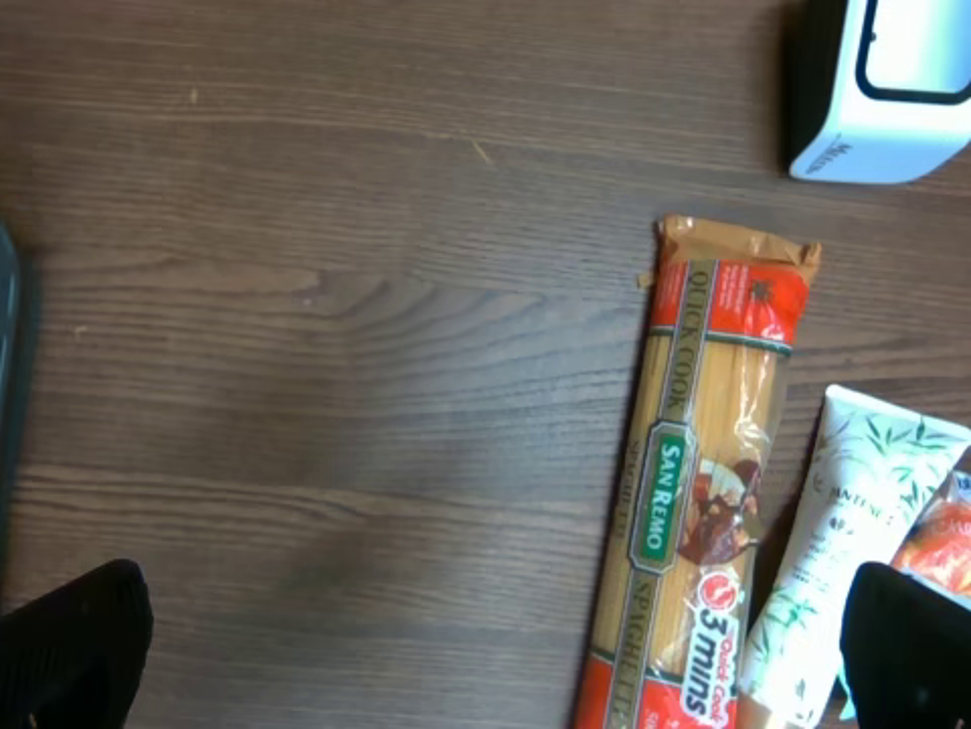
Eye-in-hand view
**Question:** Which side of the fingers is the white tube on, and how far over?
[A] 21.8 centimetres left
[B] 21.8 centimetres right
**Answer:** B

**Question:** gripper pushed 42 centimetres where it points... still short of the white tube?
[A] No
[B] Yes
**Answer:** A

